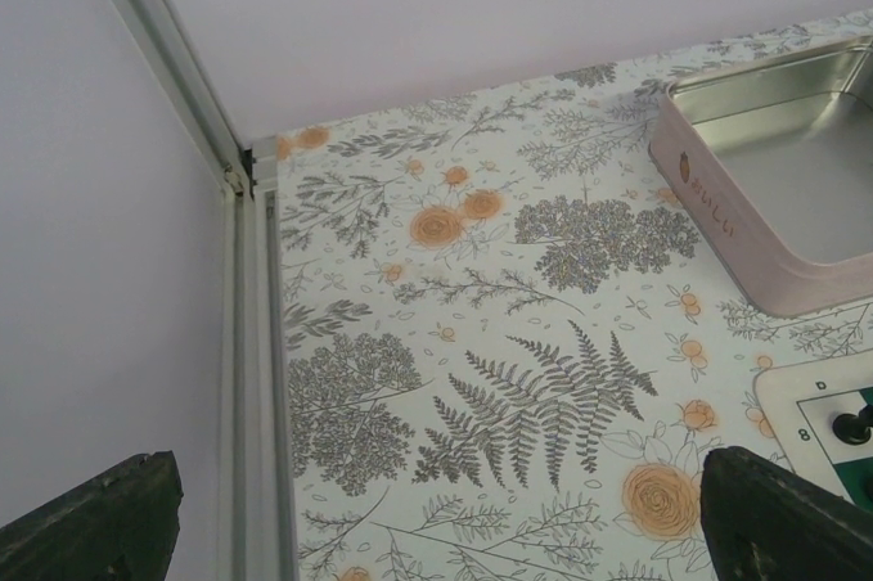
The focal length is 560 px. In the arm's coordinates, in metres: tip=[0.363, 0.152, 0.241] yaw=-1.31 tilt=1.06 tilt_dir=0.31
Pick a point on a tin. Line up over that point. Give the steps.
Tin: pixel (728, 230)
Spot straight below the gripper: below the image
Error right in the image ~ 0.176 m
Error up in the image ~ 0.214 m
Image right, in the arm's axes = (cos(yaw), sin(yaw)) = (cos(-1.31), sin(-1.31)) = (0.258, -0.966)
Image up, in the arm's axes = (-sin(yaw), cos(yaw)) = (0.966, 0.258)
Move = error right * image right + error up * image up = 0.176 * (0.258, -0.966) + 0.214 * (0.966, 0.258) = (0.252, -0.115) m
Goal = tip + move = (0.363, 0.152) + (0.252, -0.115) = (0.615, 0.037) m
Distance to move = sqrt(0.252**2 + (-0.115)**2) = 0.277 m
Lined up before the move (within 0.02 m)? 0.277 >= 0.02, so no
